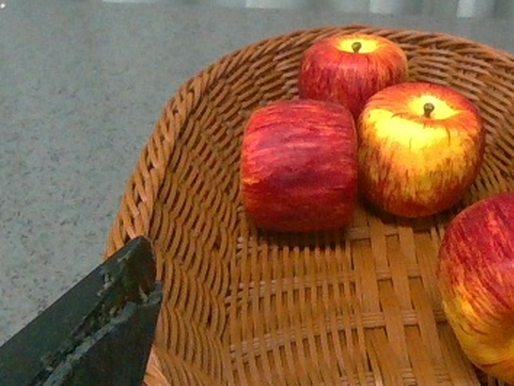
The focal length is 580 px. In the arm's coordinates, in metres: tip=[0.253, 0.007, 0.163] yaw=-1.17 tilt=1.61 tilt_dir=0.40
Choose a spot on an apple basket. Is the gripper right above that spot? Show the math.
Apple basket: pixel (308, 346)
Where the gripper would land: below the image
Offset right in the image ≈ -0.015 m
Offset up in the image ≈ 0.095 m
Image right, in the arm's axes = (cos(yaw), sin(yaw)) = (cos(-1.17), sin(-1.17)) = (0.390, -0.921)
Image up, in the arm's axes = (-sin(yaw), cos(yaw)) = (0.921, 0.390)
Move = offset right * image right + offset up * image up = -0.015 * (0.390, -0.921) + 0.095 * (0.921, 0.390) = (0.082, 0.051) m
Target = tip + move = (0.253, 0.007) + (0.082, 0.051) = (0.335, 0.058) m
Distance to move = sqrt(0.082^2 + 0.051^2) = 0.097 m
Lined up (within 0.02 m)? 0.097 >= 0.02, so no
